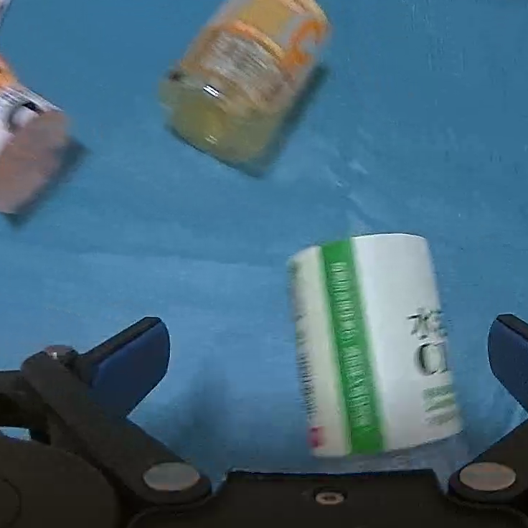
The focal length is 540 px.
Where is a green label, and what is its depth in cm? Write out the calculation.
Pixel: (342, 290)
Opposite edges: (334, 242), (369, 454)
Apparent span = sqrt((369 - 334)^2 + (454 - 242)^2) = 215 px
True span: about 8.2 cm
Distance from the camera = focal length * true span / apparent span = 540 * 8.2 / 215 = 20.6 cm
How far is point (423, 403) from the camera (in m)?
0.186
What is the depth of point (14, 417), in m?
0.084
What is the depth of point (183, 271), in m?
0.252
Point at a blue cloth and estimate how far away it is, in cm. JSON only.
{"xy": [442, 122], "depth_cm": 30.8}
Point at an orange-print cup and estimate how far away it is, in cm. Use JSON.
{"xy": [8, 138], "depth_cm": 20.4}
